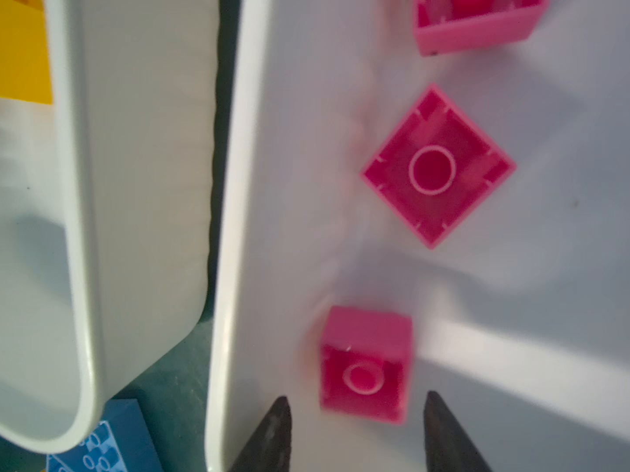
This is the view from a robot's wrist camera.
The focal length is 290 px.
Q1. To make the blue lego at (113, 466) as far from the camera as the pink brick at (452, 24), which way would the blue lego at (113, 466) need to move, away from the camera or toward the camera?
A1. toward the camera

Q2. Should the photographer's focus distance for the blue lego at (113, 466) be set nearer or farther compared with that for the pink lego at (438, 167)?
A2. farther

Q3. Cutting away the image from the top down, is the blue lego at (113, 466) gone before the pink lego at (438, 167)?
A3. no

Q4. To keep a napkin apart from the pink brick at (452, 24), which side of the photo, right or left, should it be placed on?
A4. left

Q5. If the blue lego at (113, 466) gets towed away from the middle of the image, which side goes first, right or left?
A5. left

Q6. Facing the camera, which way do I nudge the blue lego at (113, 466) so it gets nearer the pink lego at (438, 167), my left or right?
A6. left

